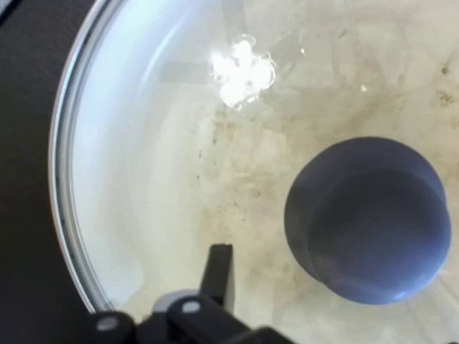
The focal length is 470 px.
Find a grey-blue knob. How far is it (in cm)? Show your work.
Location: (369, 230)
Endpoints: (302, 169), (439, 268)
Apparent span = sqrt((439 - 302)**2 + (268 - 169)**2) = 169 px
Real span ~ 6.2 cm
Depth = focal length * real span / apparent span = 470 * 6.2 / 169 = 17.2 cm
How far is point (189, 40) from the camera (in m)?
0.250
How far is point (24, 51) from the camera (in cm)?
25.7
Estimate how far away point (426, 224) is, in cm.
16.7
